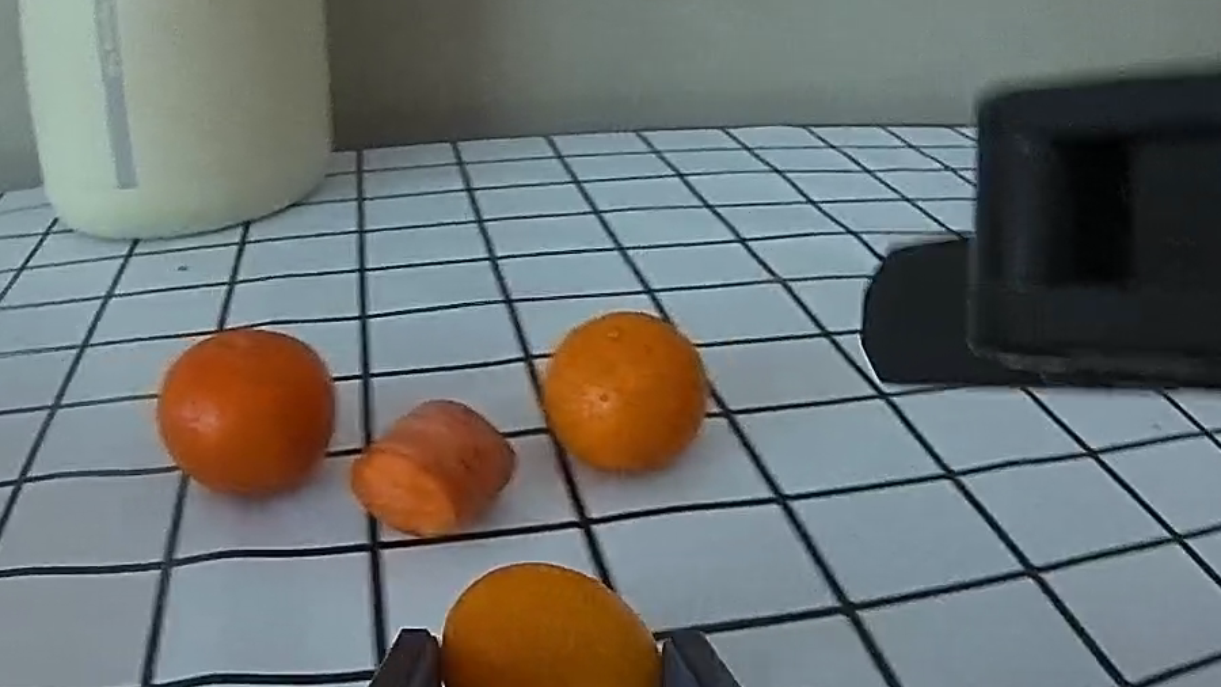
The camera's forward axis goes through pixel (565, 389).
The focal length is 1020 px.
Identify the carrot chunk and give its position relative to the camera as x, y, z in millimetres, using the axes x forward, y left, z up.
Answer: (208, 25, -11)
